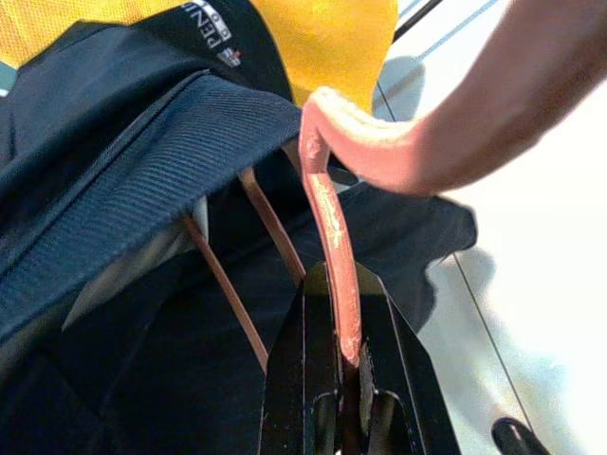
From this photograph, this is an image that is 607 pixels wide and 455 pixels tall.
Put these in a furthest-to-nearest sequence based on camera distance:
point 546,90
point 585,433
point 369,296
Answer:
point 585,433
point 369,296
point 546,90

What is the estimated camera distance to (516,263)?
632 mm

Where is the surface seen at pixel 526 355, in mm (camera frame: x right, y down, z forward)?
(357, 215, 618)

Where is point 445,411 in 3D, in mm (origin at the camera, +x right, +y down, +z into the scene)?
(24, 32, 65)

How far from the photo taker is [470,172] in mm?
61

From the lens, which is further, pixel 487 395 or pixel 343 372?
pixel 487 395

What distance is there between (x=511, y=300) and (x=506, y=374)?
0.400 feet

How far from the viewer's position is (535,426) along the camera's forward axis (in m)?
0.609

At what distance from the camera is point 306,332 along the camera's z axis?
0.073 metres

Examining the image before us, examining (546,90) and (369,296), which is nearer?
(546,90)

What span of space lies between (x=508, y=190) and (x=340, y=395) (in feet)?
2.207

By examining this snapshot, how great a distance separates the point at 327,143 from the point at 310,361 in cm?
3.8

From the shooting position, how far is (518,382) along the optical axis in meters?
0.624

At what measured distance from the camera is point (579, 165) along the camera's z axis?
0.587 metres

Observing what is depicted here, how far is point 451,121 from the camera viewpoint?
2.37 inches

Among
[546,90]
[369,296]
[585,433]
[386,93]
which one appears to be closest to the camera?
[546,90]

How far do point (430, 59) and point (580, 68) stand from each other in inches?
29.90

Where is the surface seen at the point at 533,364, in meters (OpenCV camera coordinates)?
(0.364, 0.226, 0.612)

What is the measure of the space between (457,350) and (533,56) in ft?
2.350

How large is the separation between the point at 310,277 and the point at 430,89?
0.736 metres

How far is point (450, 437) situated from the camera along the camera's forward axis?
6.2 cm

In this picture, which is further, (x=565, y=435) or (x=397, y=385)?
(x=565, y=435)

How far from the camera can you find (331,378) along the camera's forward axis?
0.214 feet
